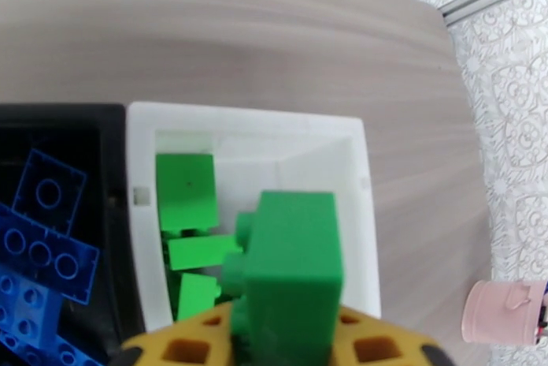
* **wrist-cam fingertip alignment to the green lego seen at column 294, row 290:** Right by 0.2 cm and up by 3.8 cm
